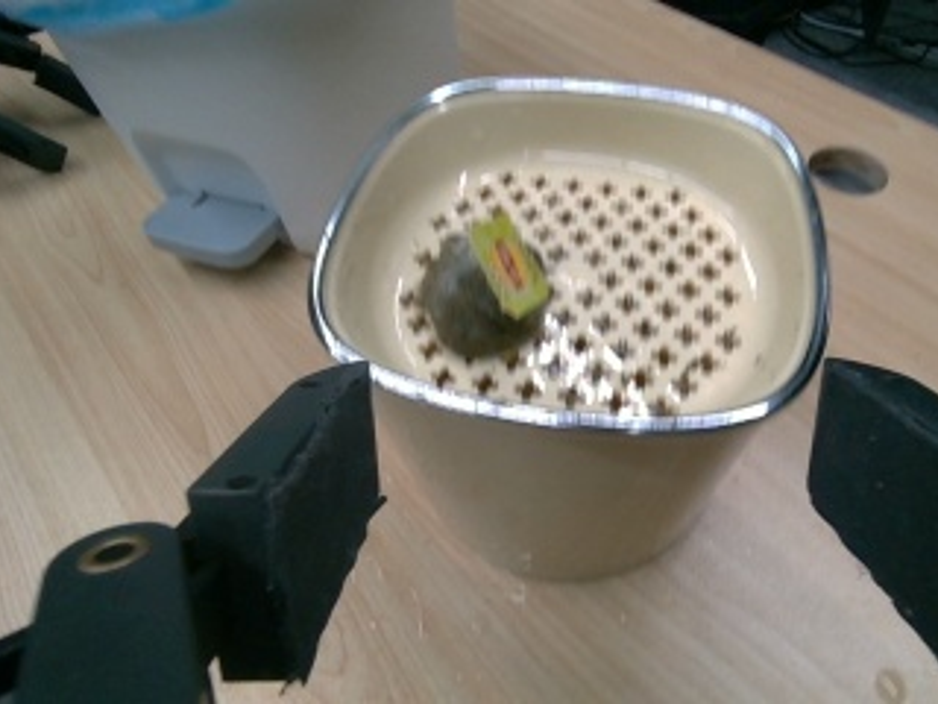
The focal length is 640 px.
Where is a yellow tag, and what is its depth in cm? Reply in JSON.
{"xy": [511, 268], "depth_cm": 18.3}
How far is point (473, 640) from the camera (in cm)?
23.9
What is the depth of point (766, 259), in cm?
20.3
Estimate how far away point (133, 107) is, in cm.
29.8
